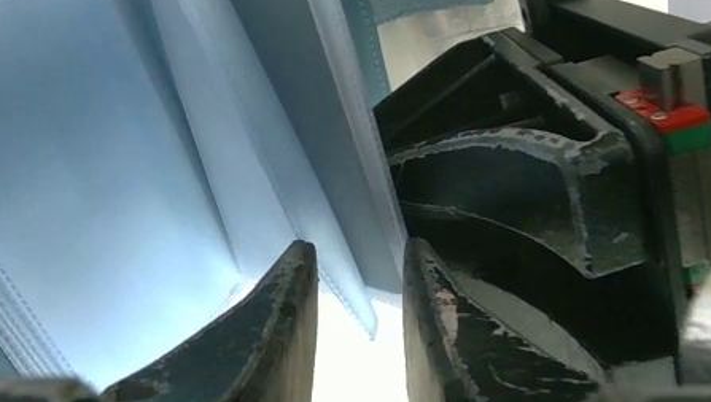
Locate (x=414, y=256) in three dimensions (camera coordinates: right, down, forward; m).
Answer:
(0.011, 0.010, 0.130)

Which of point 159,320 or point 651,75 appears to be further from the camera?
point 159,320

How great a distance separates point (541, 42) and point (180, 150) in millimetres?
100

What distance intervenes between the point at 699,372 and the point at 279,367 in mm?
47

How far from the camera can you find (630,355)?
118mm

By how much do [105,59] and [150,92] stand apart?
0.048 feet

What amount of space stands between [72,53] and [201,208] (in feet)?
0.182

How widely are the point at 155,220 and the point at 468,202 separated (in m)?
0.087

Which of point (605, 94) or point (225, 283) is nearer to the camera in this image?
point (605, 94)

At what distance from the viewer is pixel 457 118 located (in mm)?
173

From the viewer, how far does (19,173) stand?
0.155 meters

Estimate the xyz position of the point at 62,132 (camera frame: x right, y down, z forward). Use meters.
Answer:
(-0.069, -0.016, 0.161)

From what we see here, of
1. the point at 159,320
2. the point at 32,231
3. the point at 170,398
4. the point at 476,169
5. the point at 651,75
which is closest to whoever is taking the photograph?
the point at 170,398

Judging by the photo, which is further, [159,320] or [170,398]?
[159,320]

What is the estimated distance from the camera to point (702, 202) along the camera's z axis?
103 mm

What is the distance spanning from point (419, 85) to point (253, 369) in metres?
0.122

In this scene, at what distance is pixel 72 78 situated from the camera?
161 mm

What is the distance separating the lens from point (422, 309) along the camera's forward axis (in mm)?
104

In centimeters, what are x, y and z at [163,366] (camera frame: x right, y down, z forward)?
(-2.3, 2.0, 8.4)

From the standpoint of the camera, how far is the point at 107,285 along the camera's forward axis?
6.93 inches

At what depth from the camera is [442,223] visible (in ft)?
0.515

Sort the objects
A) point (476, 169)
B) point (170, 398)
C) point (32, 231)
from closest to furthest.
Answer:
1. point (170, 398)
2. point (476, 169)
3. point (32, 231)

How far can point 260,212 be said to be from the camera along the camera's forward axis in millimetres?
171
